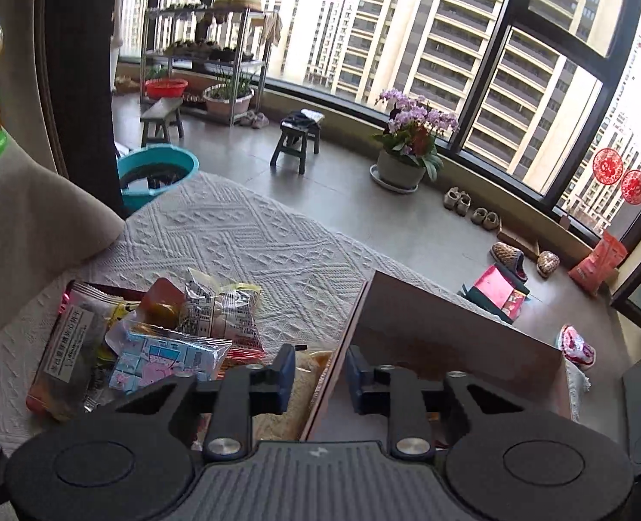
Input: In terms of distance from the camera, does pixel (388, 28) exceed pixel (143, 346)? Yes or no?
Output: Yes.
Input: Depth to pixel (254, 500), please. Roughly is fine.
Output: It's about 4 centimetres away.
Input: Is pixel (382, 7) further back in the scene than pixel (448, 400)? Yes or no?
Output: Yes.
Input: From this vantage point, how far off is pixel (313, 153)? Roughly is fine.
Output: Depth: 173 centimetres.
